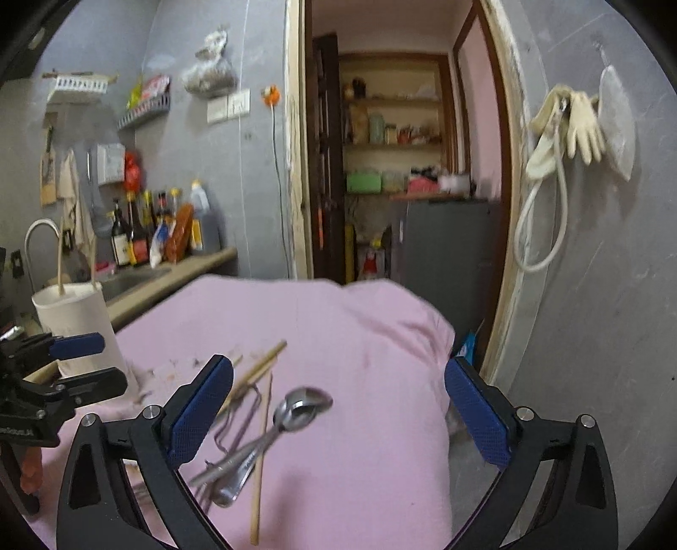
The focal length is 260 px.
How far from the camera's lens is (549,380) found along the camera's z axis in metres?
0.57

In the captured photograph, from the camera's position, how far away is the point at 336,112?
136.6 cm

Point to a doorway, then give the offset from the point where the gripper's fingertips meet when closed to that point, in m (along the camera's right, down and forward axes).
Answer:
(394, 169), offset (0.456, -0.919, 1.745)

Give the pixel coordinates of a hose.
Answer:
[558,147]

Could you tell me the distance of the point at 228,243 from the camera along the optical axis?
0.85 metres

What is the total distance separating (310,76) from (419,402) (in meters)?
1.01

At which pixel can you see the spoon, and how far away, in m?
[296, 413], 0.209 m

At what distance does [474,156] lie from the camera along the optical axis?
1406 mm

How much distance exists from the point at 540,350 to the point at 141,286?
1.22 meters

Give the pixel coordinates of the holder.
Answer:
(81, 326)

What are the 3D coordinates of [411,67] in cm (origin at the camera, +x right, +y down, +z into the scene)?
(61.3, -174.4, 149.9)

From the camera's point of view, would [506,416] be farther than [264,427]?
No

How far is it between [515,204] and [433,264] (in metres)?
0.51

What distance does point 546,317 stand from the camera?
0.64 metres

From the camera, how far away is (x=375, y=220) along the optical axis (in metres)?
2.04

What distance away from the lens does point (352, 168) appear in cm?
193.0

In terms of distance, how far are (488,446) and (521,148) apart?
0.86 m

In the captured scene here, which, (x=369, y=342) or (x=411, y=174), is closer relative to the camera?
(x=369, y=342)

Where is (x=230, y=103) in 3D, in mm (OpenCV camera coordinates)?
(-352, -595, 665)

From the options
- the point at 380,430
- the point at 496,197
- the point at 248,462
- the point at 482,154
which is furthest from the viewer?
the point at 482,154

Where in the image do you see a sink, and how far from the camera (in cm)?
(131, 279), 66.4 cm

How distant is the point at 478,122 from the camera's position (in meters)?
1.21
